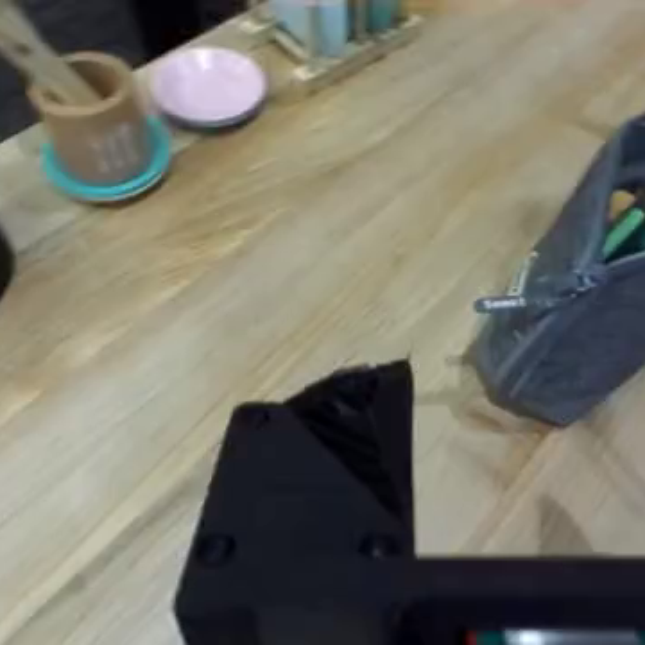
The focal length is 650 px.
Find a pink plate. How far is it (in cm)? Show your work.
Position in the image: (210, 86)
Edge pixels: (151, 86), (266, 86)
Apparent size = 266 - 151 = 115 px
Physical size ≈ 8.0 cm
Distance = focal length * physical size / apparent size = 650 * 8.0 / 115 = 45.2 cm
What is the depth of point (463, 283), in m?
0.43
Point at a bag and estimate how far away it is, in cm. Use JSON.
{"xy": [601, 312], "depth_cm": 34.5}
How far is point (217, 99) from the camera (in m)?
0.47
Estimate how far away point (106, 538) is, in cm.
32.7
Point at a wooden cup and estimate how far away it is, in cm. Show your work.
Position in the image: (99, 131)
Edge pixels: (50, 140), (138, 99)
Apparent size = sqrt((138 - 50)^2 + (140 - 99)^2) = 97 px
Physical size ≈ 5.8 cm
Distance = focal length * physical size / apparent size = 650 * 5.8 / 97 = 38.9 cm
